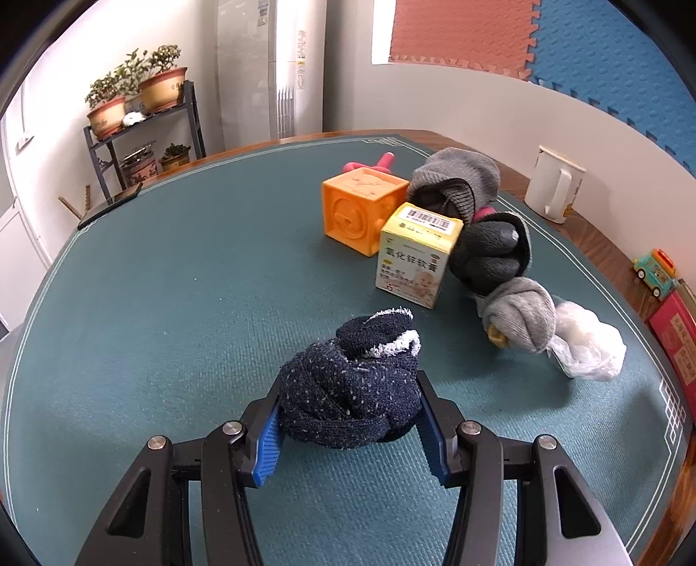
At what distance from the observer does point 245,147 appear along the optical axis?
50.0 cm

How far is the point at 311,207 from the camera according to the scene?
28.0 cm

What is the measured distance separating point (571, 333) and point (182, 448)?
0.728ft

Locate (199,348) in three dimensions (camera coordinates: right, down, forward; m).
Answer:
(-0.103, 0.029, 0.159)

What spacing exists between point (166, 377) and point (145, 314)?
74 mm

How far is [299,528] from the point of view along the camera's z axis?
9.3 centimetres

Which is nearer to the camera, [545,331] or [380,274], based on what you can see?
[545,331]

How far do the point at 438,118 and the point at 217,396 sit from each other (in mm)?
839

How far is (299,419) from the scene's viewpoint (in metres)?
0.082

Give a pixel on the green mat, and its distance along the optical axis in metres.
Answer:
[175, 304], 0.185 metres

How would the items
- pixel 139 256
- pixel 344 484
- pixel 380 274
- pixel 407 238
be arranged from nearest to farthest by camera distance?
pixel 344 484
pixel 407 238
pixel 380 274
pixel 139 256

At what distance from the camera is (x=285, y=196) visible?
0.303m

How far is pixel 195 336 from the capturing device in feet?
0.544

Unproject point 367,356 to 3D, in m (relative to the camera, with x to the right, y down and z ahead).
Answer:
(0.006, 0.018, 0.096)

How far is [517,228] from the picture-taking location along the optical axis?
13.7cm

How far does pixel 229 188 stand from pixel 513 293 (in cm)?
37.2

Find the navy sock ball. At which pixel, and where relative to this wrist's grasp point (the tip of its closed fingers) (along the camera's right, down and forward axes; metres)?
(350, 394), offset (0.000, -0.007, -0.051)

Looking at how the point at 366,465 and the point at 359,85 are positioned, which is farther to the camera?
the point at 359,85

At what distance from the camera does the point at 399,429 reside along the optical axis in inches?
3.38
